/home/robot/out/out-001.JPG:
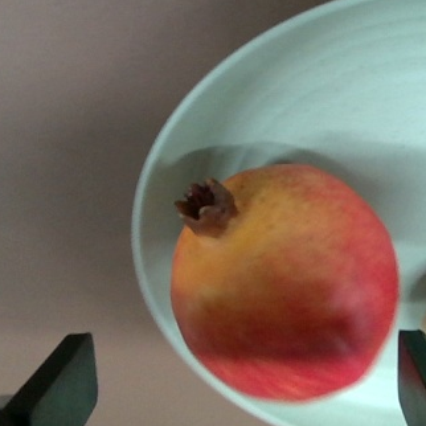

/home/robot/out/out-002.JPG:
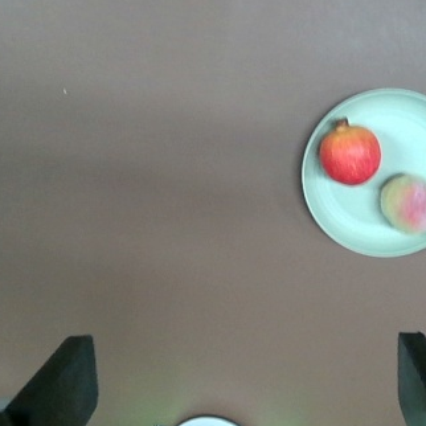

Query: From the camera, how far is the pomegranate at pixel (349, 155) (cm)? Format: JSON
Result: {"estimate_cm": 62}
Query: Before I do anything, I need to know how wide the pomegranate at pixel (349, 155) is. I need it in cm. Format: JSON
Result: {"estimate_cm": 7}
